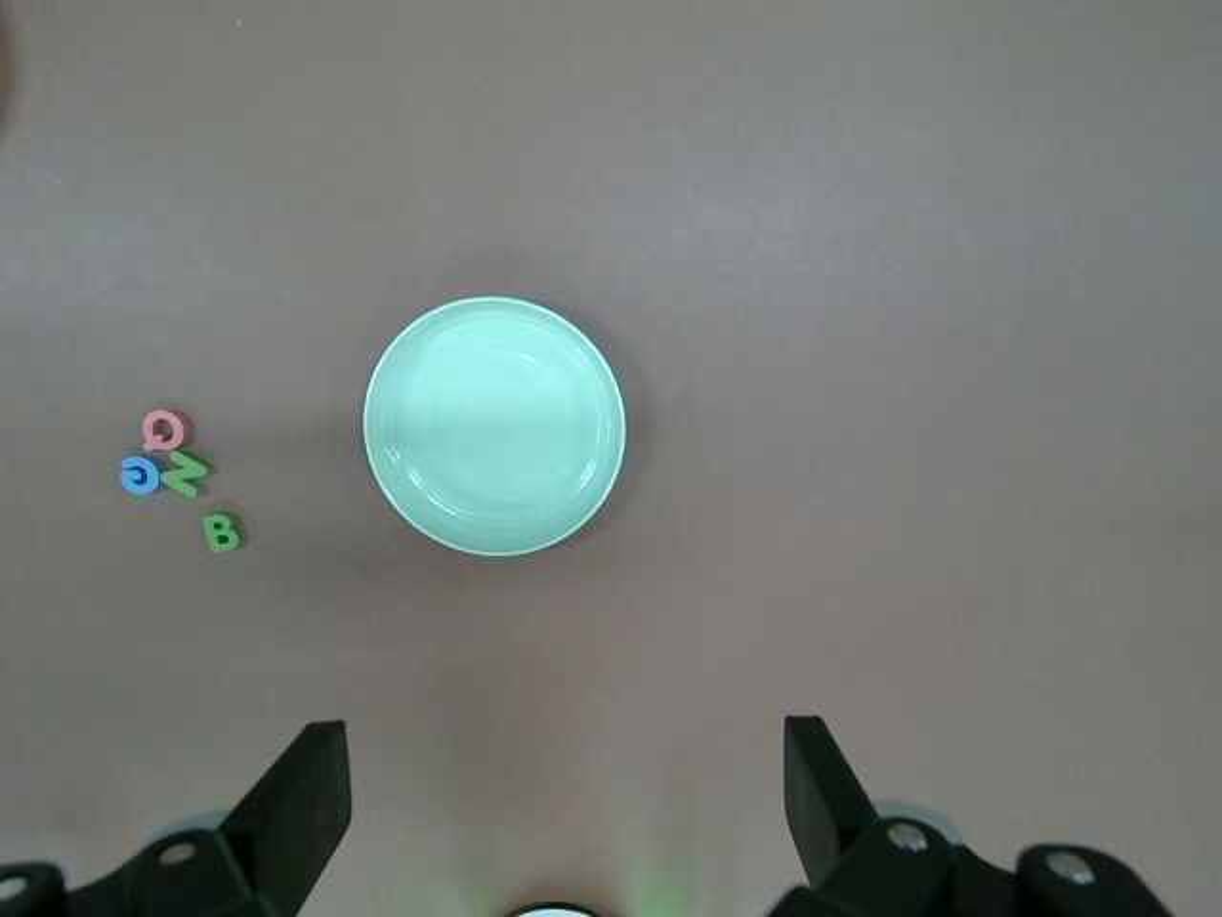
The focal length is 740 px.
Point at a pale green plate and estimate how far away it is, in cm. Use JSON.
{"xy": [493, 423], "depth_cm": 58.0}
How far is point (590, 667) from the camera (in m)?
0.62
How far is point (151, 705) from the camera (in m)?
0.64
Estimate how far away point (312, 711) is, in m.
0.64
